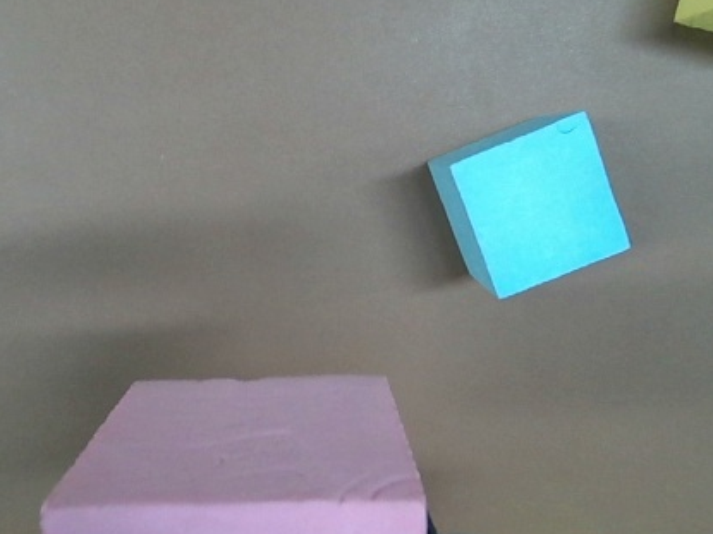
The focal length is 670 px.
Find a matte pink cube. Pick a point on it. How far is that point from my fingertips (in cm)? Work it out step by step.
Where the fingertips would meet: pixel (256, 491), depth ≈ 16.4 cm
Matte pink cube: pixel (270, 474), depth ≈ 11.4 cm
Forward = object depth - fingertip depth = 11.4 - 16.4 = -5.0 cm
Right of the fingertips ≈ 0.6 cm
Down from the fingertips ≈ -2.1 cm
Straight-line distance = √(forward² + right² + down²) = √((-5.0)² + 0.6² + (-2.1)²) = 5.5 cm
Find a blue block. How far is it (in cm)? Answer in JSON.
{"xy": [526, 194], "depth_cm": 26.9}
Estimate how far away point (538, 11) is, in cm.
31.5
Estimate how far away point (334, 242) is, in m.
0.34
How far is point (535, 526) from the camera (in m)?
0.36
